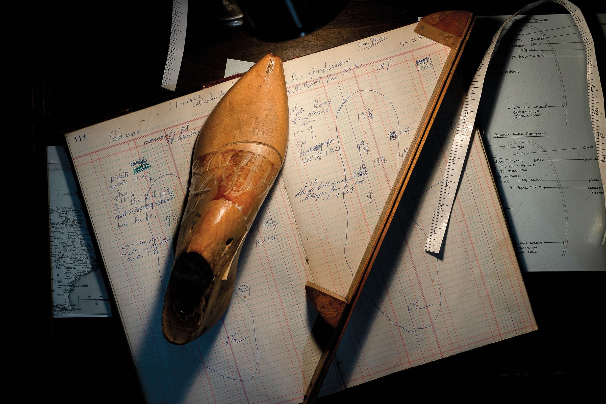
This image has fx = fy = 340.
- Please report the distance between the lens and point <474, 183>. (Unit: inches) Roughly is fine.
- Point <474, 183> has a depth from the camera of 15 in.
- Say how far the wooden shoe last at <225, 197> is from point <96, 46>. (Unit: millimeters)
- Taking depth into account, the wooden shoe last at <225, 197> and point <96, 46> are 256 mm apart.
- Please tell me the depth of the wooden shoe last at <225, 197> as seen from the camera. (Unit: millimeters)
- The distance from the camera to the wooden shoe last at <225, 197> is 311 mm.
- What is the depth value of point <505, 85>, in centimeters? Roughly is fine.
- The distance from the camera to point <505, 85> is 39 cm.
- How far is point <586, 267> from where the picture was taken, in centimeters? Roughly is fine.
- Point <586, 267> sits 39 cm from the camera.
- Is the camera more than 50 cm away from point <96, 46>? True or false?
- False.
